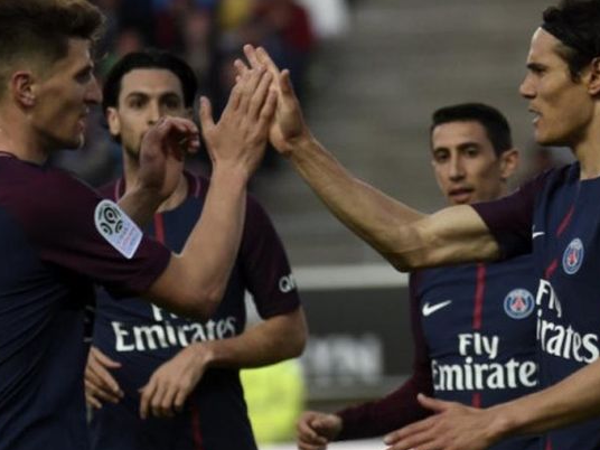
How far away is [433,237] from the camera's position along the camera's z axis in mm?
13072

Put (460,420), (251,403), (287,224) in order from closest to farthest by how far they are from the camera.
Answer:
(460,420), (251,403), (287,224)

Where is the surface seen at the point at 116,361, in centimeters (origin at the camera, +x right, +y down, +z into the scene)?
(-68, 50, 1448)

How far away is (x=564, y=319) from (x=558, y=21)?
38.1 inches

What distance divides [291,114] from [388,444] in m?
1.92

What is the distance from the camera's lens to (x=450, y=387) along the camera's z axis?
14.6m

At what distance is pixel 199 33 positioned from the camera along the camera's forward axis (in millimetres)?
33778

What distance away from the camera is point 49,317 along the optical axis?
11209 mm

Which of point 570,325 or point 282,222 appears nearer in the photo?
point 570,325

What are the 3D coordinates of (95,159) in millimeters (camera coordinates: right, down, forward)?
(-1691, -542, 32371)

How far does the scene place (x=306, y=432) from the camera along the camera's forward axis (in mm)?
14297

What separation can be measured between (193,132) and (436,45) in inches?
1045

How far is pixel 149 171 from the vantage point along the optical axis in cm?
1262

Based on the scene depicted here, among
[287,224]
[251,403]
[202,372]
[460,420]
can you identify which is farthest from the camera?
[287,224]

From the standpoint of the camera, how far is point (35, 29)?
11357mm

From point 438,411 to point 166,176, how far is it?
1.88 m

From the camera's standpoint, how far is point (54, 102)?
11.4m

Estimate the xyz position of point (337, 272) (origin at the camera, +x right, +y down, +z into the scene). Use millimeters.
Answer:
(273, 346, 28454)

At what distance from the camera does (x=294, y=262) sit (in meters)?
32.4

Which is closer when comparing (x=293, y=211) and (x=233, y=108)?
(x=233, y=108)

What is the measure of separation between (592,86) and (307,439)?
9.13 feet

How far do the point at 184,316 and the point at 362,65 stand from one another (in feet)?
88.5

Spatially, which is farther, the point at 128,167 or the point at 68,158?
the point at 68,158
